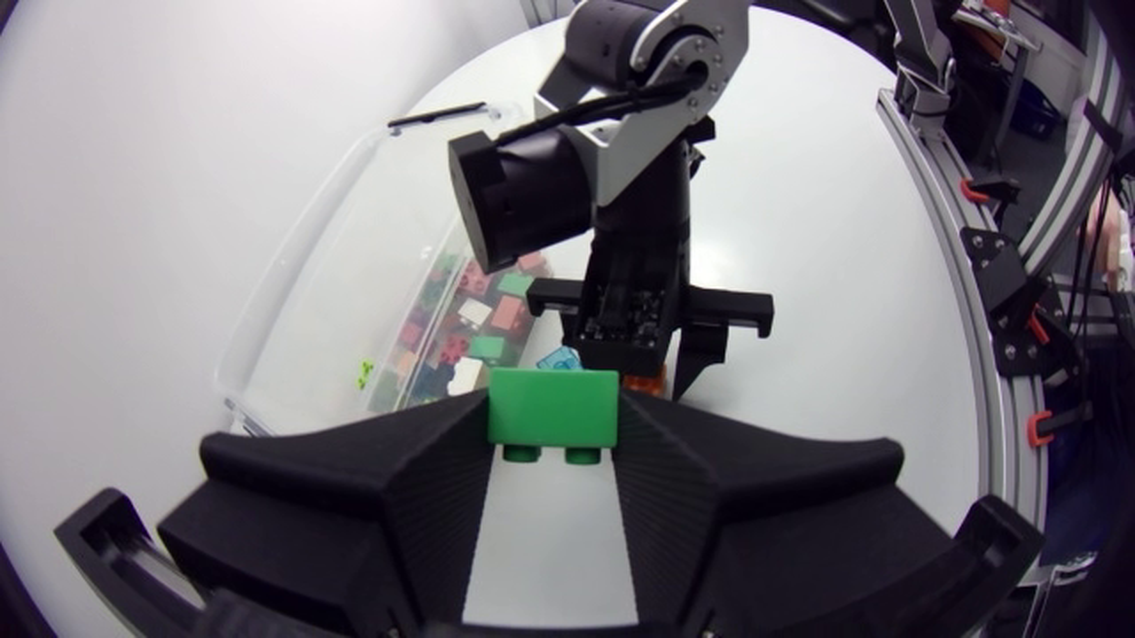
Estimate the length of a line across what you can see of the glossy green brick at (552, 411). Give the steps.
Real size ~ 1.9 cm
Opposite edges: (552, 445), (553, 369)
Size in pixels = sqrt((553 - 552)**2 + (445 - 369)**2) = 76 px
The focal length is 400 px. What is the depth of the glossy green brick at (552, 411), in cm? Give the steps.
Depth = focal length * real size / size in pixels = 400 * 1.9 / 76 = 10.0 cm
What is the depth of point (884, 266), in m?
0.29
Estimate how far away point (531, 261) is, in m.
0.36
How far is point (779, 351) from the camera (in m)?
0.29
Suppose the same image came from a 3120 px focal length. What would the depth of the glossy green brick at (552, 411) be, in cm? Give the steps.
Depth = focal length * real size / size in pixels = 3120 * 1.9 / 76 = 78.0 cm
